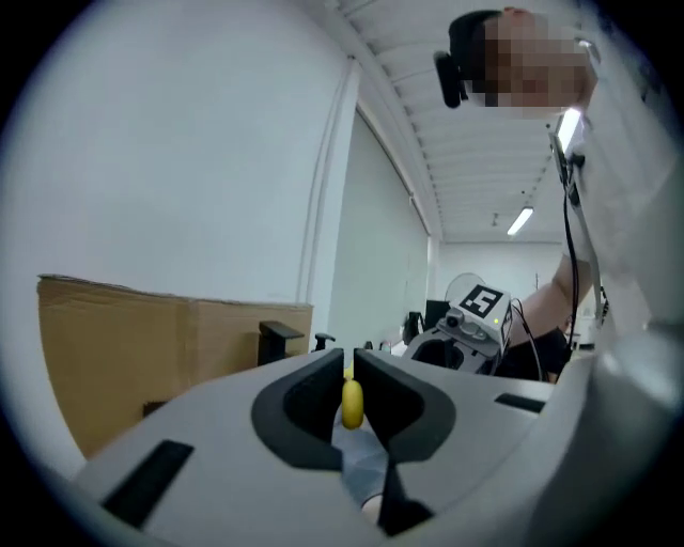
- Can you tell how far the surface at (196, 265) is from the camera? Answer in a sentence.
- The photo places the surface at (196, 265) at a depth of 25.2 centimeters.
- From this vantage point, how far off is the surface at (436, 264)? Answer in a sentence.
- The surface at (436, 264) sits 375.2 centimeters from the camera.
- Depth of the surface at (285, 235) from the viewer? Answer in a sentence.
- The depth at the surface at (285, 235) is 43.5 centimeters.
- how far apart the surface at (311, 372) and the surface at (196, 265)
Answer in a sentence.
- A straight line from the surface at (311, 372) to the surface at (196, 265) would be 33.9 centimeters long.
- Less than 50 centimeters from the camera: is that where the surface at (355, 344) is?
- No
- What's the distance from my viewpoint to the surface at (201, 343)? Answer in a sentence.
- Looking through the camera, the surface at (201, 343) is about 22.9 centimeters away.
